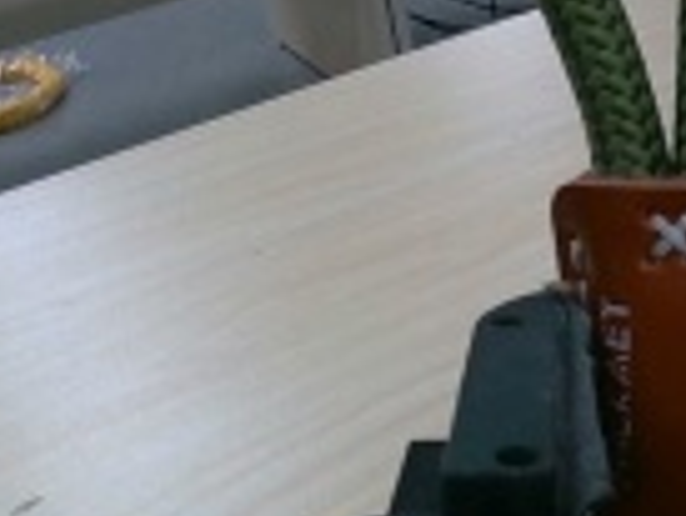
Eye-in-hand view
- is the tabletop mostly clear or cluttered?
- the part of the tabletop in view is mostly clear.
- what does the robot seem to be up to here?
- gripping or handling a corded tag
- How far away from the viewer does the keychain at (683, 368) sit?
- Roughly 3.7 inches from the viewpoint.
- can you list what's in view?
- there's a pale wood-grain tabletop, a dark gripper jaw, an orange-brown tag with a green braided cord, and a yellow ring-shaped thing in the background.
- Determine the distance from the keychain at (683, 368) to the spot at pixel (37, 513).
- It comes to 10.4 inches.
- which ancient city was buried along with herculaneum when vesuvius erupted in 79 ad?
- pompeii
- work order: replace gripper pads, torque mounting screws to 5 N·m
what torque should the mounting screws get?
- the mounting screws should be torqued to 5 N·m.
